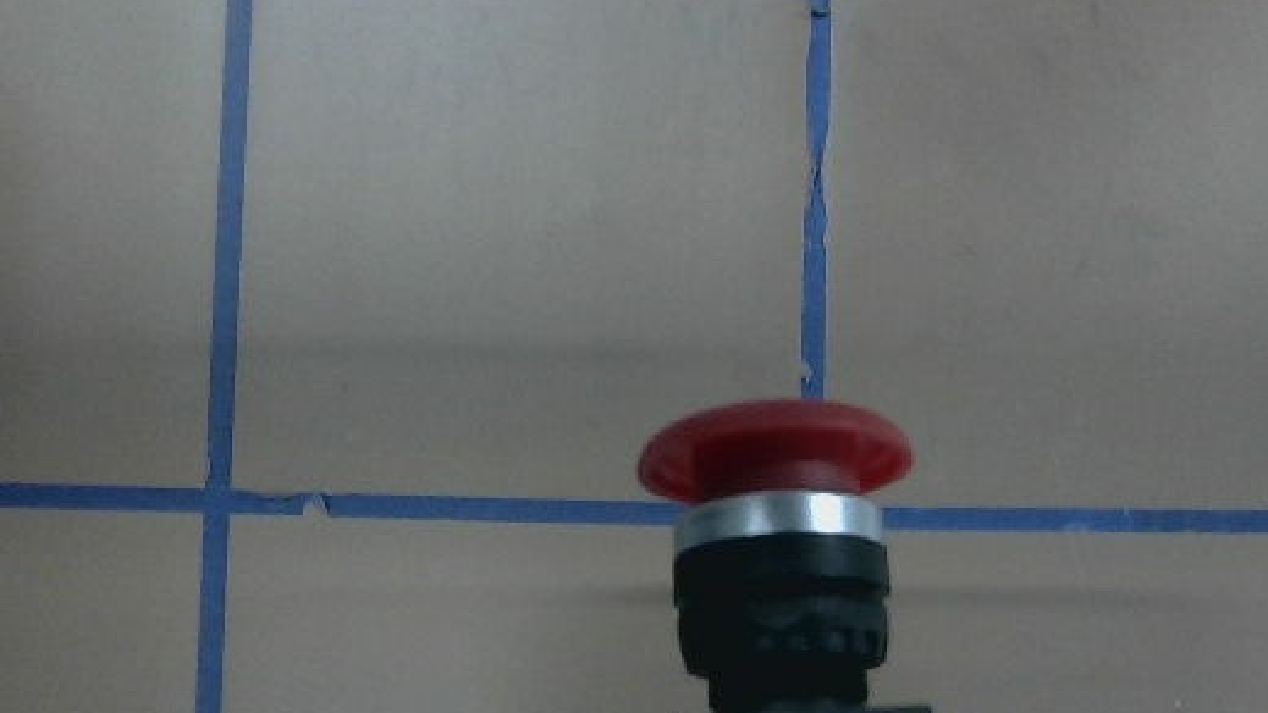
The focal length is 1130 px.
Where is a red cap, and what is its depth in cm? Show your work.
Position in the image: (743, 448)
Opposite edges: (640, 457), (908, 441)
Size in pixels = sqrt((908 - 640)^2 + (457 - 441)^2) = 268 px
Real size ≈ 4.2 cm
Depth = focal length * real size / size in pixels = 1130 * 4.2 / 268 = 17.7 cm
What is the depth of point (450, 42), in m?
0.467
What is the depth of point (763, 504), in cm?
16.2
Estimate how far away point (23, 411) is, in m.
0.448
